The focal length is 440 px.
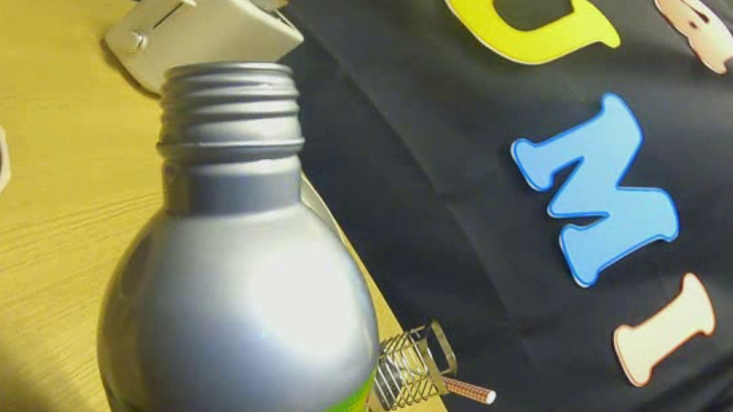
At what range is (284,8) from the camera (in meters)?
0.783

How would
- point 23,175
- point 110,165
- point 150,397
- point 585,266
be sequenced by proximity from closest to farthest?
1. point 150,397
2. point 23,175
3. point 110,165
4. point 585,266

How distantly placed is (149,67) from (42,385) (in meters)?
0.435

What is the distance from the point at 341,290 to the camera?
8.6 centimetres

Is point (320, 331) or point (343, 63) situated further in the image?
point (343, 63)

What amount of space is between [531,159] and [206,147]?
0.768 meters

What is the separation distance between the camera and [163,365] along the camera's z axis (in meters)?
0.066

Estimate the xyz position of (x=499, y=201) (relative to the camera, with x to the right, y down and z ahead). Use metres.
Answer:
(0.242, -0.019, 0.774)

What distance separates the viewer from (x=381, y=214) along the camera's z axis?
80.1cm

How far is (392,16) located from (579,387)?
0.889 meters

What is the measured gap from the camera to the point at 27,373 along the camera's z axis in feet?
0.532

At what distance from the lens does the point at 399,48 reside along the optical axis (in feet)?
2.543

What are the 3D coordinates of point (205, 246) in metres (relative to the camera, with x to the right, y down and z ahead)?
(-0.029, 0.008, 0.075)

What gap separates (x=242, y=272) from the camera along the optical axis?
2.93 inches

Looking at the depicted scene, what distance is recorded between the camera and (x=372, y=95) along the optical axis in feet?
2.588

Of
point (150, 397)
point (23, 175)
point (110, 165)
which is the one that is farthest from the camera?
point (110, 165)

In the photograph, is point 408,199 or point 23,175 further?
point 408,199

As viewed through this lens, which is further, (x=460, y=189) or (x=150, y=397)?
(x=460, y=189)

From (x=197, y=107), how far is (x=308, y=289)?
0.045m

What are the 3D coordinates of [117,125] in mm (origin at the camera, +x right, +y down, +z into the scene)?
(-243, -108, 392)

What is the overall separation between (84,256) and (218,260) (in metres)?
0.243

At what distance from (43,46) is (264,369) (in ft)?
1.741

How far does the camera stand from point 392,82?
78.3 centimetres
